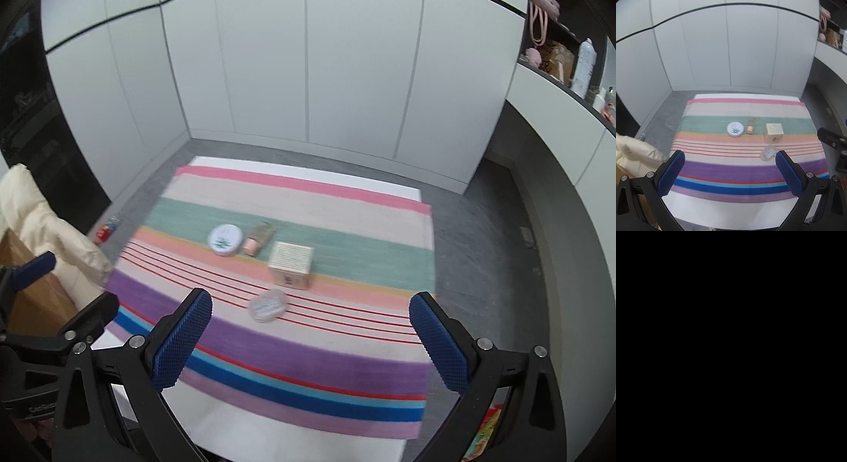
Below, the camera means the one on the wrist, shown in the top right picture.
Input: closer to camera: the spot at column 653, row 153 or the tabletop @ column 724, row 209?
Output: the tabletop @ column 724, row 209
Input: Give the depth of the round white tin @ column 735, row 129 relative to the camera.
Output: 36.6 cm
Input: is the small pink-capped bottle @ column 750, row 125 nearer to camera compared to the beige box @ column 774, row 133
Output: no
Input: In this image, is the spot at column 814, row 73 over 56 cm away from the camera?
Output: yes
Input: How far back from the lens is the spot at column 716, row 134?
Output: 37.4 cm
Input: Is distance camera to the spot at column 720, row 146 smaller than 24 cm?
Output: no
